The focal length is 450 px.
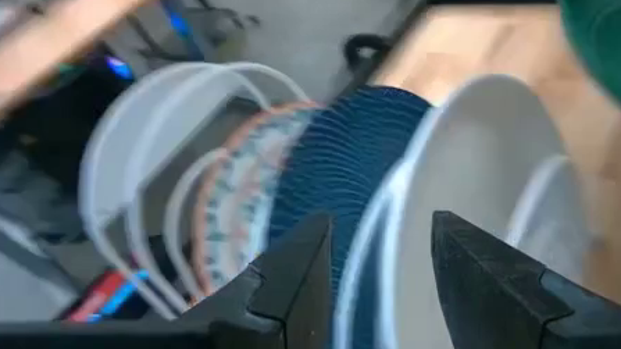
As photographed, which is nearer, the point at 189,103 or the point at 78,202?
the point at 189,103

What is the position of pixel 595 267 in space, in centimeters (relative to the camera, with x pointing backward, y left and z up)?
(-34.1, -22.4, -7.3)

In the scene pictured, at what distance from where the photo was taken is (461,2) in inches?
26.19

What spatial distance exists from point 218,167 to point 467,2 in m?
0.52

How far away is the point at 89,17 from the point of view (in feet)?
5.72

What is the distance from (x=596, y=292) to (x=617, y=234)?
0.06 meters

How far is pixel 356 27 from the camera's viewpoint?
8.119 ft

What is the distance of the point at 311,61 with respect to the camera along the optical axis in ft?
7.91

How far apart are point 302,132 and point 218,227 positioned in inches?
3.71

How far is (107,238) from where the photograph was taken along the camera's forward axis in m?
0.34

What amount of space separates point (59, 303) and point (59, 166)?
1.958 ft

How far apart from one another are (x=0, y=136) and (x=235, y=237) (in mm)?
1973

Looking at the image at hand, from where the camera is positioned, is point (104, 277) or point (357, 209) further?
point (104, 277)

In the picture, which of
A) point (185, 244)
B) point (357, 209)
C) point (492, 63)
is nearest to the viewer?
point (357, 209)

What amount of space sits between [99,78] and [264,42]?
0.96 metres

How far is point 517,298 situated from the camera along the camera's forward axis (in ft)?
0.21

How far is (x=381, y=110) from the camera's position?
30.2cm

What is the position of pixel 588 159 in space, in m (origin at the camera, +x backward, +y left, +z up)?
(-0.405, -0.262, 0.014)

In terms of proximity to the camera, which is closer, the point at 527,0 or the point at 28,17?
the point at 527,0

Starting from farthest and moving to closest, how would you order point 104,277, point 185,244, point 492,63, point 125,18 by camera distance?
point 125,18
point 104,277
point 492,63
point 185,244

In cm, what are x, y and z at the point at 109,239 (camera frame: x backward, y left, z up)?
(-33.7, 14.5, -4.7)

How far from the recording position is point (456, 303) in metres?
0.09

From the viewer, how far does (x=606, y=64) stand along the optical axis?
272 mm
